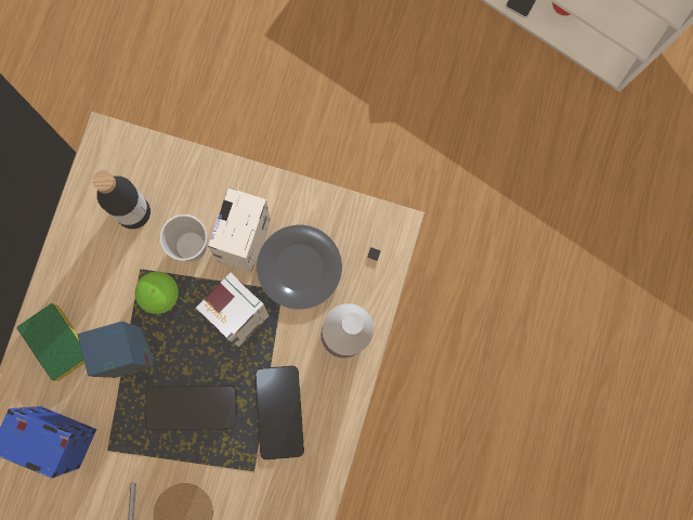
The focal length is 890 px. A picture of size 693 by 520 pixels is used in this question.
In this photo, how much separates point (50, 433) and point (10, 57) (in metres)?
1.370

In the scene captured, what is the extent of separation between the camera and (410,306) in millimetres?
2287

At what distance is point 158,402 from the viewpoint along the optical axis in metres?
1.464

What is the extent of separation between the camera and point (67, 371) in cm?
144.1

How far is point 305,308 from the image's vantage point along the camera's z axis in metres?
1.493

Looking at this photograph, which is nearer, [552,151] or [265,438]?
[265,438]

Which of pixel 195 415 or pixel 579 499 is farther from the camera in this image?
pixel 579 499

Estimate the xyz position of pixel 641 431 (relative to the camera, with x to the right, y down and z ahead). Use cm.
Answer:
(75.5, 43.9, 226.9)

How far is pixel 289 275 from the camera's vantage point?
59.42 inches

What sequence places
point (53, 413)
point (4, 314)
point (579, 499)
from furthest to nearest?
point (579, 499), point (4, 314), point (53, 413)

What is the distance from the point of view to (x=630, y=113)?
94.12 inches

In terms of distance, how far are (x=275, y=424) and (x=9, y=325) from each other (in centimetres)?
77.4

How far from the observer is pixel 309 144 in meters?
2.335

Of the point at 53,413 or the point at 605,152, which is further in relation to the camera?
the point at 605,152

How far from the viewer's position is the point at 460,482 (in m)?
2.229

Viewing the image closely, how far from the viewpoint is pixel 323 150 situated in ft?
7.659

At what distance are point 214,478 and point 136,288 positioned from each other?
33.7 cm

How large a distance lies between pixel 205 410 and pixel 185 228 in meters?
0.304

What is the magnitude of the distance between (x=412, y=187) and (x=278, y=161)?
1.168ft

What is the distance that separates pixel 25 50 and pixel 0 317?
0.833 m

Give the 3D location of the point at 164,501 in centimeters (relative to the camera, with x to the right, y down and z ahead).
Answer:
(-29.8, 39.3, 144.8)

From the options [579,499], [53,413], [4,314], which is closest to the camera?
[53,413]

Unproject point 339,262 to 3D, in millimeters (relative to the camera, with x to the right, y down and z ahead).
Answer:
(-12, 5, 1507)
